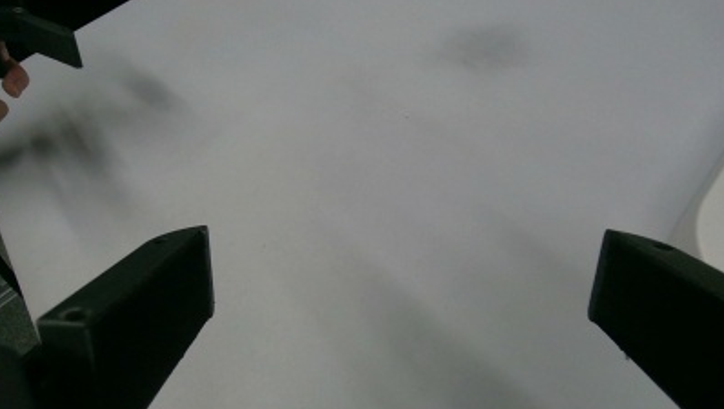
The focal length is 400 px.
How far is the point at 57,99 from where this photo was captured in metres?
0.385

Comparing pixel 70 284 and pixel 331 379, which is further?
pixel 70 284

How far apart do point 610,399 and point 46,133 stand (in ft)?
1.502

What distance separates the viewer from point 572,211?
204 millimetres

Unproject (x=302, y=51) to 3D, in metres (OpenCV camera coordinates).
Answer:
(-0.050, -0.129, 0.335)

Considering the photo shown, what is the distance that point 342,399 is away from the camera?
0.179 meters

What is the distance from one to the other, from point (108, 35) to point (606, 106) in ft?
1.614

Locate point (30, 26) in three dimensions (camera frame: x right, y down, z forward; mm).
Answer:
(-226, -121, 268)

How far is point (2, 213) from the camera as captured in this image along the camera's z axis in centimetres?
30.7

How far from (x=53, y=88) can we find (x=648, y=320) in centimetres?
51.0

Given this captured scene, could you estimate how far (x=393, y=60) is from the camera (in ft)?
0.993

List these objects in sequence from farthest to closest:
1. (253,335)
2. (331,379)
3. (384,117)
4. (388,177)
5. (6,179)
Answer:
(6,179), (384,117), (388,177), (253,335), (331,379)

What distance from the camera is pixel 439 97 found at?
27.0 centimetres

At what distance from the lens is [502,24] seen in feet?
0.972

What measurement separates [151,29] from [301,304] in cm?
37.5

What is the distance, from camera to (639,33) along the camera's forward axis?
261mm

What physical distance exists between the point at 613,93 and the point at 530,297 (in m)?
0.143

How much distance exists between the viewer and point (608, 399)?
0.157 metres

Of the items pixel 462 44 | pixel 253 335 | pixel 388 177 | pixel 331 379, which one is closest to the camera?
pixel 331 379

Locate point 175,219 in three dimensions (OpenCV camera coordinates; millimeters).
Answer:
(-125, 10, 263)

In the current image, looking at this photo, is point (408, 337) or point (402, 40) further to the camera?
point (402, 40)

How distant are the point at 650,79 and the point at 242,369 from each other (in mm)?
286
